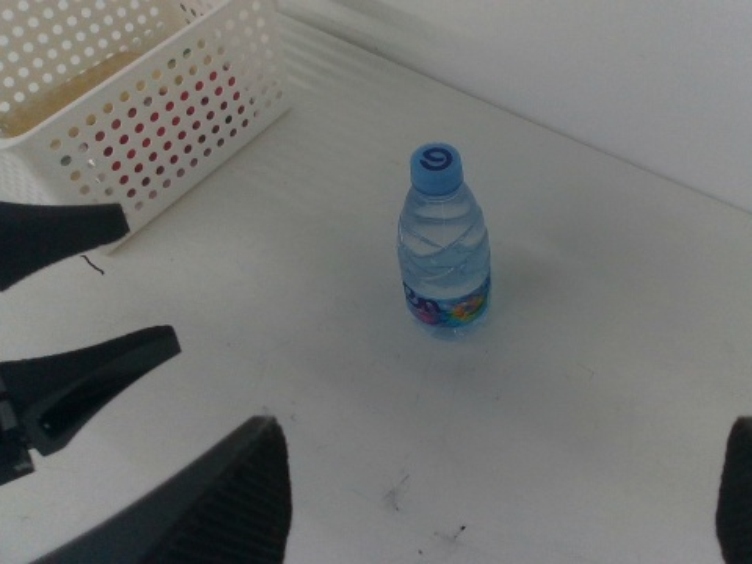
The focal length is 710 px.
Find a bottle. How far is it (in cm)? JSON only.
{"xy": [444, 251], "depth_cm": 45.6}
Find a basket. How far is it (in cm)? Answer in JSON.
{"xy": [124, 149], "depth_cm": 53.7}
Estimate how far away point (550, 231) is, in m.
0.607
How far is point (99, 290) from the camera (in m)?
0.571
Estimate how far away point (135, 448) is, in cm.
48.9
